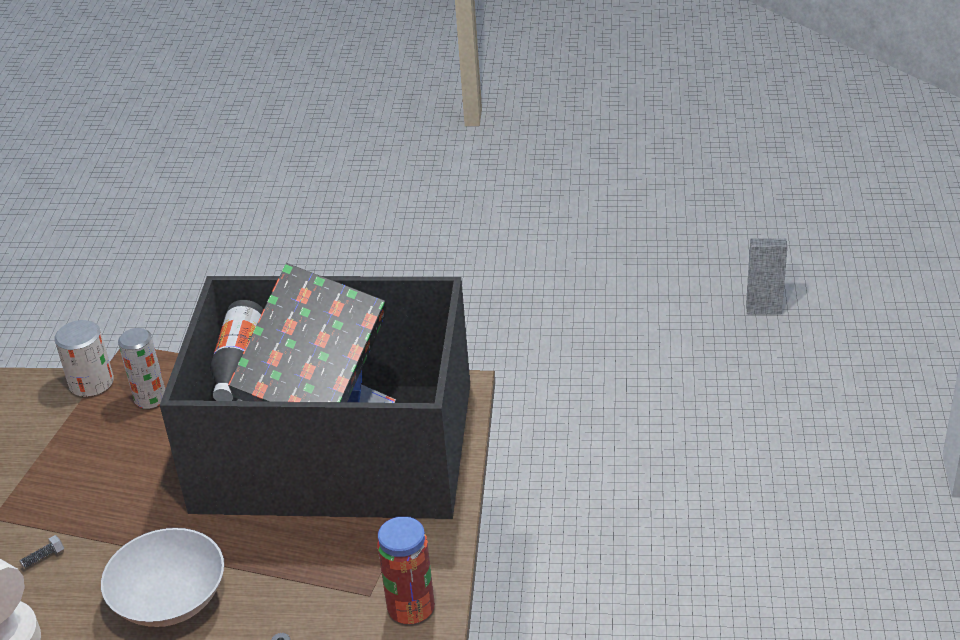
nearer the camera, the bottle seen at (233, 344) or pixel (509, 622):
bottle seen at (233, 344)
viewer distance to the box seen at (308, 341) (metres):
2.17
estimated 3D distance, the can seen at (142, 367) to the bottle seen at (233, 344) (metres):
0.21
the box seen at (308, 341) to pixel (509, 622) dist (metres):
1.06
